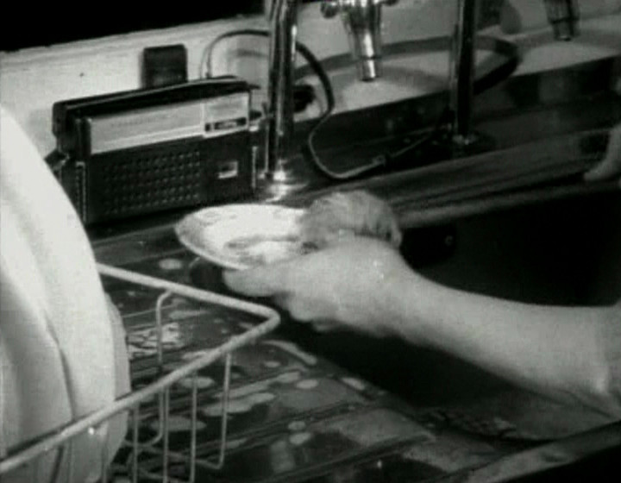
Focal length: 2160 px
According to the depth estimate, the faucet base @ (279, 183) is 2.30 meters from the camera.
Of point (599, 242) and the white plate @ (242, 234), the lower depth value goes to the white plate @ (242, 234).
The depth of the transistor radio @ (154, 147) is 2.16 meters.
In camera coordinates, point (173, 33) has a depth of 2.32 meters.
